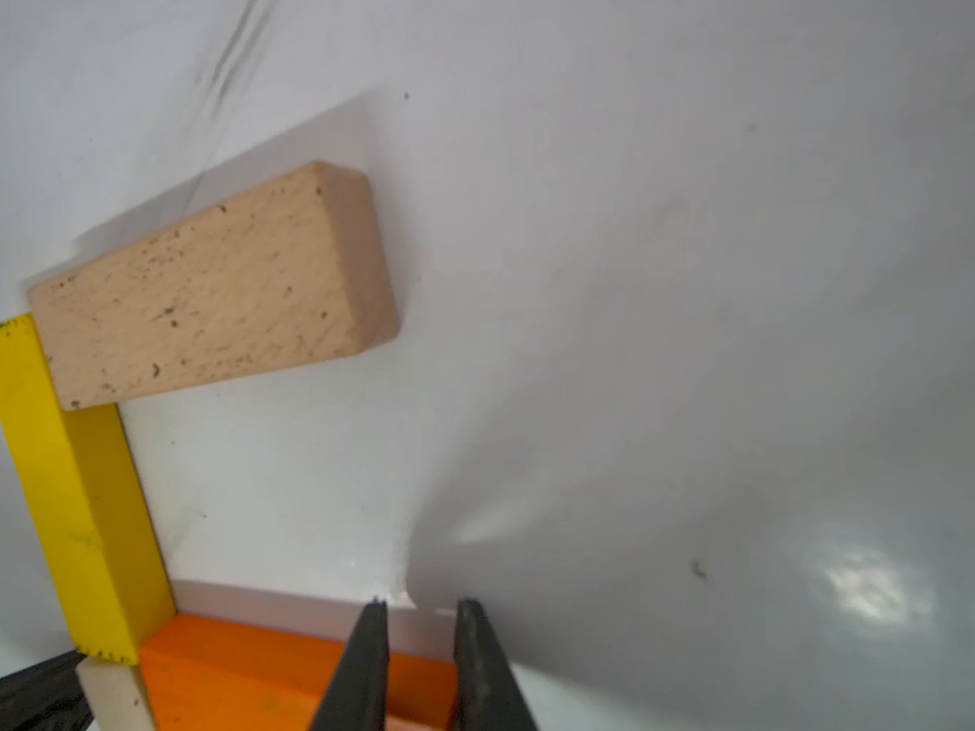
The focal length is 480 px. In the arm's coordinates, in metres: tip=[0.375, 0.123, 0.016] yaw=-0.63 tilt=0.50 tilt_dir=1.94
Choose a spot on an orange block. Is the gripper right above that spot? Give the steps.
Orange block: at (235, 681)
Where the gripper would land: (433, 614)
Error right in the picture ≈ -0.042 m
Error up in the picture ≈ -0.019 m
Picture right, in the arm's axes = (cos(yaw), sin(yaw)) = (cos(-0.63), sin(-0.63)) = (0.808, -0.589)
Picture up, in the arm's axes = (-sin(yaw), cos(yaw)) = (0.589, 0.808)
Move = error right × picture right + error up × picture up = -0.042 × (0.808, -0.589) + (-0.019) × (0.589, 0.808) = (-0.045, 0.009) m
Goal = tip + move = (0.375, 0.123) + (-0.045, 0.009) = (0.330, 0.132) m
Length of the move = √((-0.045)² + 0.009²) = 0.046 m
Lined up (within 0.02 m)? 0.046 ≥ 0.02, so no
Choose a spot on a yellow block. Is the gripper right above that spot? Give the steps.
Yellow block: at (69, 448)
Where the gripper would land: (433, 614)
Error right in the picture ≈ -0.090 m
Error up in the picture ≈ 0.025 m
Picture right, in the arm's axes = (cos(yaw), sin(yaw)) = (cos(-0.63), sin(-0.63)) = (0.808, -0.589)
Picture up, in the arm's axes = (-sin(yaw), cos(yaw)) = (0.589, 0.808)
Move = error right × picture right + error up × picture up = -0.090 × (0.808, -0.589) + 0.025 × (0.589, 0.808) = (-0.058, 0.073) m
Goal = tip + move = (0.375, 0.123) + (-0.058, 0.073) = (0.317, 0.196) m
Length of the move = √((-0.058)² + 0.073²) = 0.093 m
Lined up (within 0.02 m)? 0.093 ≥ 0.02, so no
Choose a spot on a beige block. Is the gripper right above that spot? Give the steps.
Beige block: at (250, 291)
Where the gripper would land: (433, 614)
Error right in the picture ≈ -0.028 m
Error up in the picture ≈ 0.062 m
Picture right, in the arm's axes = (cos(yaw), sin(yaw)) = (cos(-0.63), sin(-0.63)) = (0.808, -0.589)
Picture up, in the arm's axes = (-sin(yaw), cos(yaw)) = (0.589, 0.808)
Move = error right × picture right + error up × picture up = -0.028 × (0.808, -0.589) + 0.062 × (0.589, 0.808) = (0.014, 0.067) m
Goal = tip + move = (0.375, 0.123) + (0.014, 0.067) = (0.389, 0.190) m
Length of the move = √(0.014² + 0.067²) = 0.068 m
Lined up (within 0.02 m)? 0.068 ≥ 0.02, so no
